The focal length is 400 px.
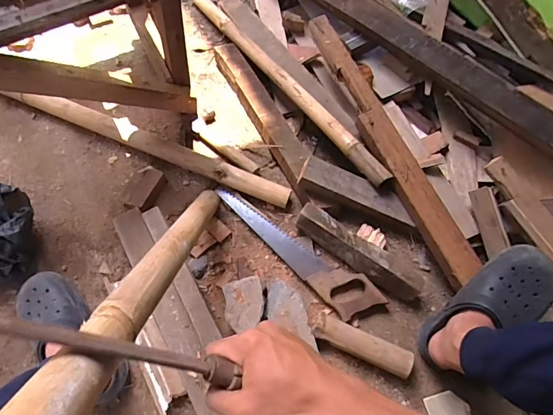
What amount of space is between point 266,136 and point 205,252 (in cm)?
30.9

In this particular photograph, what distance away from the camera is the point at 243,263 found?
85.0 centimetres

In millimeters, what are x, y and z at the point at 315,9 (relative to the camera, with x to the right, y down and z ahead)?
(100, -509, 1036)

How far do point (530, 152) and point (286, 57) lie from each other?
576 millimetres

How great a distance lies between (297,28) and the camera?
107.2 centimetres

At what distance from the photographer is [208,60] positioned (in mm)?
1069

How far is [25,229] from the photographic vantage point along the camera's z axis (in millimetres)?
749

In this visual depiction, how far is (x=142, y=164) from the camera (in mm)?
912

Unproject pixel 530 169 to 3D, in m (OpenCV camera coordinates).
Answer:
(0.531, -0.079, 0.876)

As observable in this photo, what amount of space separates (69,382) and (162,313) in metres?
0.518

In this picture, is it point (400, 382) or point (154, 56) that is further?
point (154, 56)

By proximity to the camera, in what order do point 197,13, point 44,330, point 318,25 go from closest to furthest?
point 44,330 < point 318,25 < point 197,13

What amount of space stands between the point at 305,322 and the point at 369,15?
711 millimetres

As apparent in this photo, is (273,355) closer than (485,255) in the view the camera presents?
Yes

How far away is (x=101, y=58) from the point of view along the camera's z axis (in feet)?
3.420

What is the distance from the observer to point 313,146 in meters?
0.987

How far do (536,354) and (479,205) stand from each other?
38.3 cm

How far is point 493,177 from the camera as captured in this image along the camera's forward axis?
85.1 cm

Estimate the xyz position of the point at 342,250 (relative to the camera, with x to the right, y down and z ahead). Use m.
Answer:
(0.133, 0.088, 0.826)

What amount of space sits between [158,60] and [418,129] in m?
0.632

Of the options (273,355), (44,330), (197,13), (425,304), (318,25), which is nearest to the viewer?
(44,330)

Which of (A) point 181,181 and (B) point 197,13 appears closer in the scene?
(A) point 181,181

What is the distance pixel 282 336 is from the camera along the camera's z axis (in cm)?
34.9
